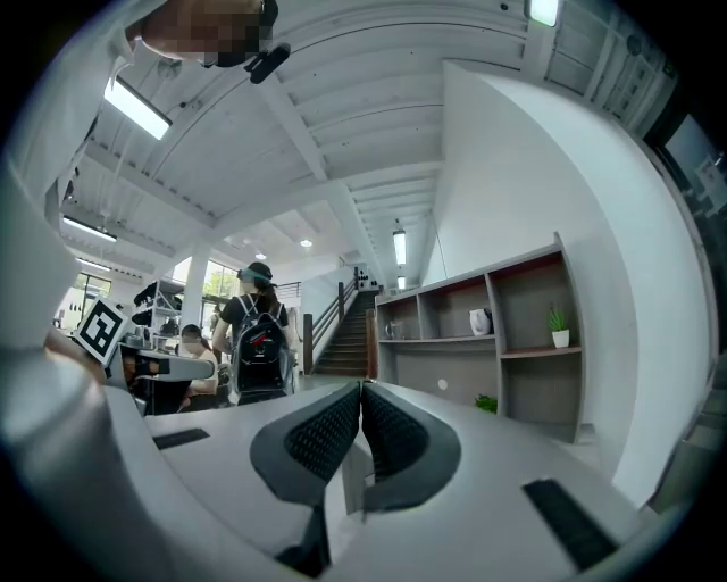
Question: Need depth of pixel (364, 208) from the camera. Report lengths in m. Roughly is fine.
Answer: 2.41 m

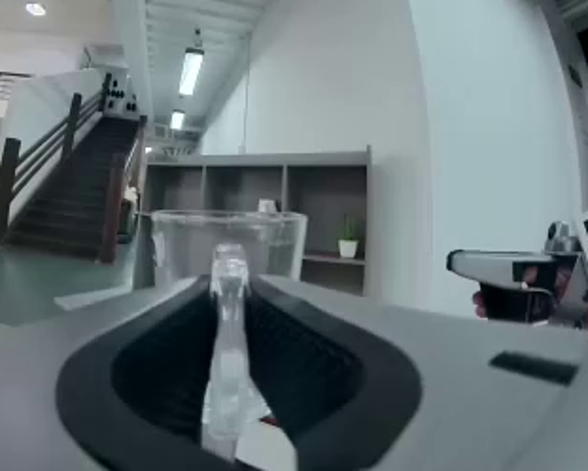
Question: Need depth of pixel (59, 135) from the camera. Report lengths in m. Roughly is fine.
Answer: 3.59 m

